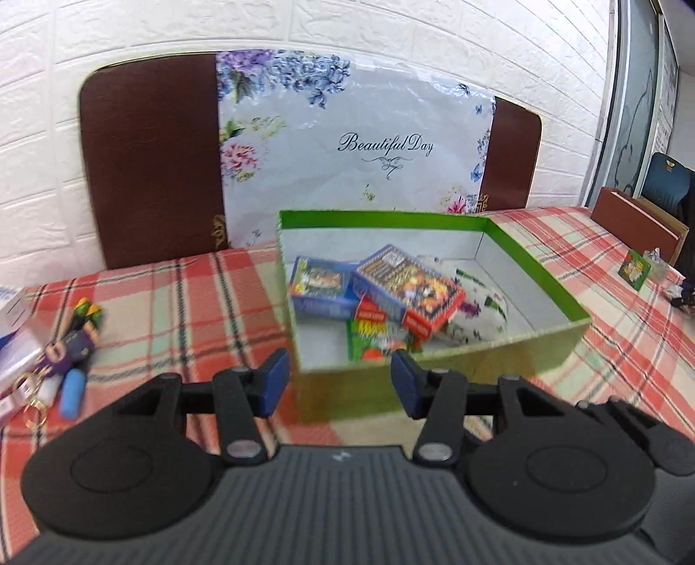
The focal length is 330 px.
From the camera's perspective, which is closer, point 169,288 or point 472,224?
point 169,288

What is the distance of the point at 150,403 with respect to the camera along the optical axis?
7.9 cm

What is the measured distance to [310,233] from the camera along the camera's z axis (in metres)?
0.354

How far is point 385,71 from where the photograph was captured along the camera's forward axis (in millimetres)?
378

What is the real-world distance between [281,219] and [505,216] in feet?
1.608

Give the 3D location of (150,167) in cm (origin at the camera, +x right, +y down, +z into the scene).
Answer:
(-21.8, -13.1, 31.3)

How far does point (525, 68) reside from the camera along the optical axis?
0.502m

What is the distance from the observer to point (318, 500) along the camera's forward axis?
0.047 metres

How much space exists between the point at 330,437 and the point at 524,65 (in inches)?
29.81

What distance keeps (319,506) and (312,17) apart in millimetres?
460

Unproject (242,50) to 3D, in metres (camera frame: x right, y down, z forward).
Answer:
(-0.113, -0.271, 0.299)

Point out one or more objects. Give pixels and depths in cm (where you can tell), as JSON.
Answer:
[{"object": "larger blue-and-red pack", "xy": [408, 289], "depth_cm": 27.0}, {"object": "floral white pouch", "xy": [478, 304], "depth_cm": 28.0}, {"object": "plaid-covered desk", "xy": [183, 322], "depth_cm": 28.3}, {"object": "blue cylinder", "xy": [72, 393], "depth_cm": 18.0}, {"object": "small green pack", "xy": [634, 270]}, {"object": "green box", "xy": [539, 278], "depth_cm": 31.5}]

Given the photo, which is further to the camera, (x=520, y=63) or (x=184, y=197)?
(x=520, y=63)

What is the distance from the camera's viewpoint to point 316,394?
191 mm

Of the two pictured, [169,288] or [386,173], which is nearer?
[169,288]

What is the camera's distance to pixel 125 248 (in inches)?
13.67

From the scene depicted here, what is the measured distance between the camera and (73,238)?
1.036ft

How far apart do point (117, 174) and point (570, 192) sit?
1181 millimetres
